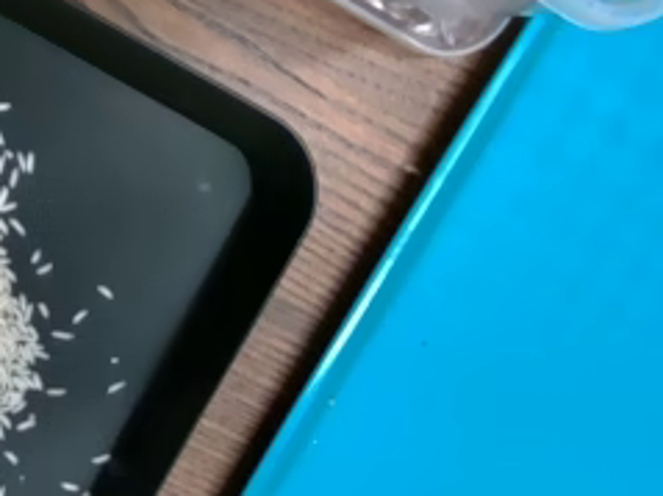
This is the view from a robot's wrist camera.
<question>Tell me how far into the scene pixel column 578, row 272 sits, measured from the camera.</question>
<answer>Maybe 34.8 cm.</answer>
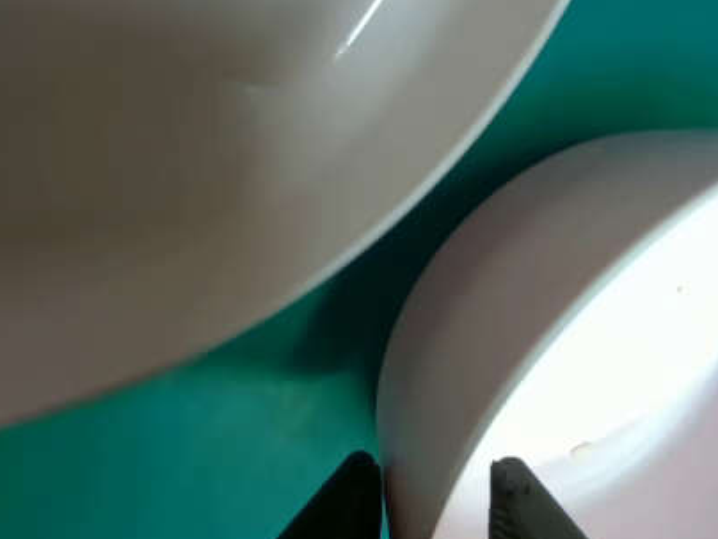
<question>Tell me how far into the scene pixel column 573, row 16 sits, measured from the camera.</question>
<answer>Maybe 9.7 cm.</answer>
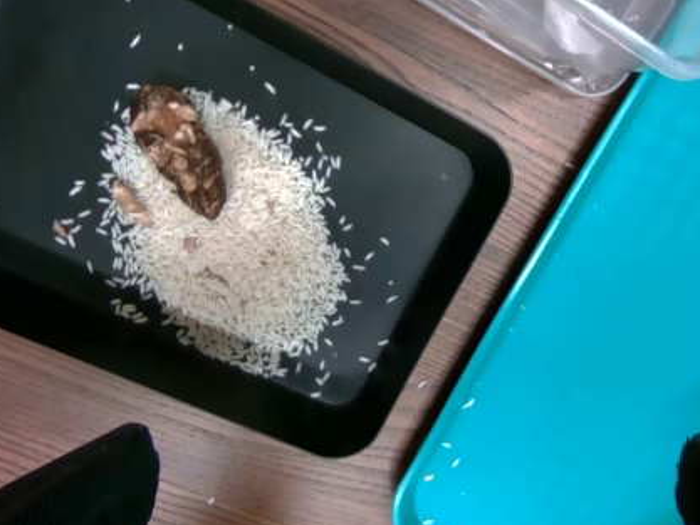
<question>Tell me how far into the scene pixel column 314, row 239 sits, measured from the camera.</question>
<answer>Maybe 29.9 cm.</answer>
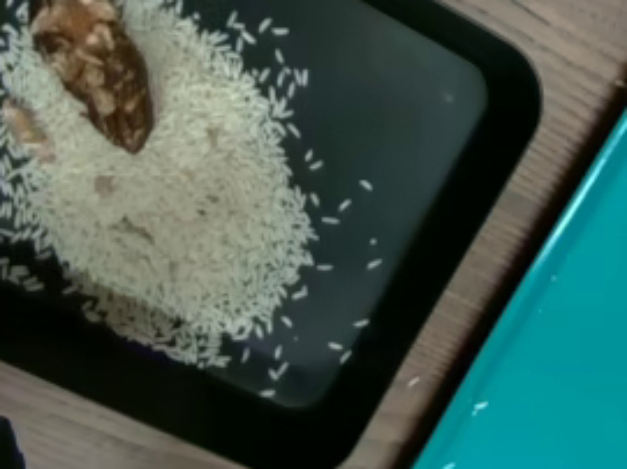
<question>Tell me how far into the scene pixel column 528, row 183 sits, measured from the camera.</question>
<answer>Maybe 30.6 cm.</answer>
